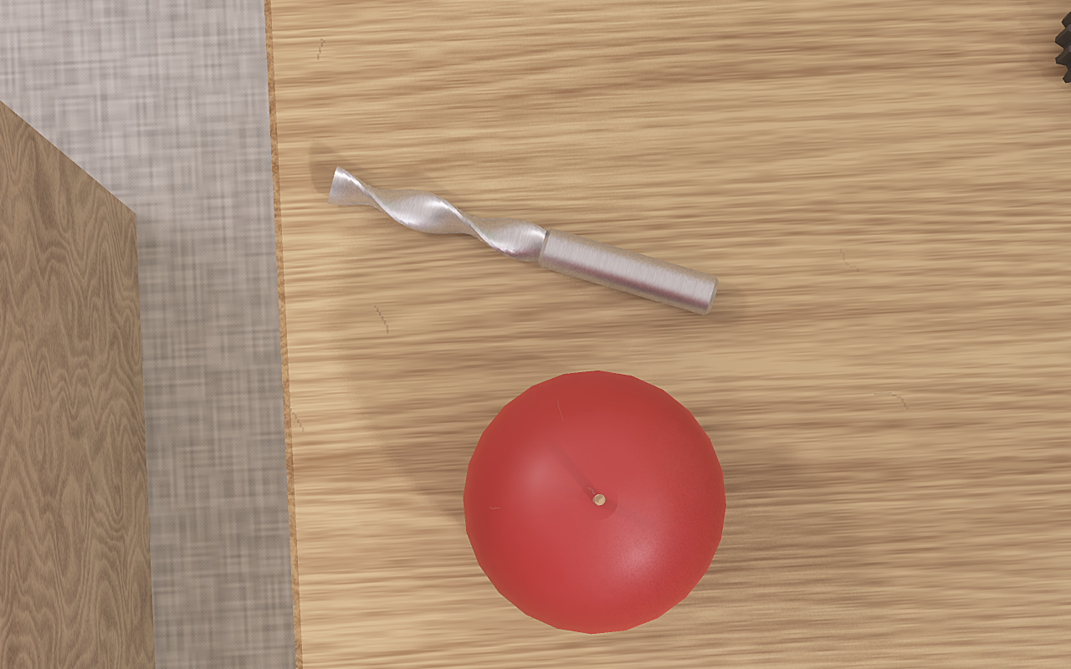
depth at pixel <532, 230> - 60.6cm
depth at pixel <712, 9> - 61.9cm
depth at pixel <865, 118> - 61.7cm
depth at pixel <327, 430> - 60.9cm
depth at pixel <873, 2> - 62.0cm
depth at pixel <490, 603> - 60.6cm
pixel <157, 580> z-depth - 153.4cm
